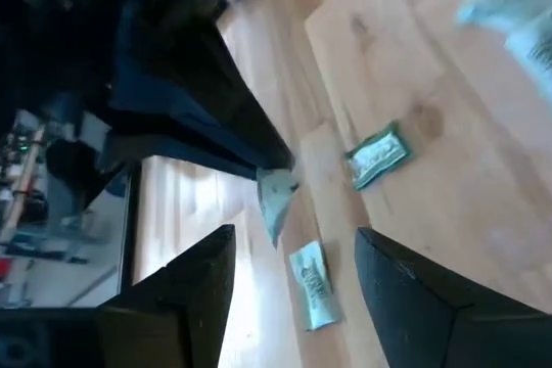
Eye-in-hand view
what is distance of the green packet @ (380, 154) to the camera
9.3 in
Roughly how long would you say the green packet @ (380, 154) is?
1.7 in
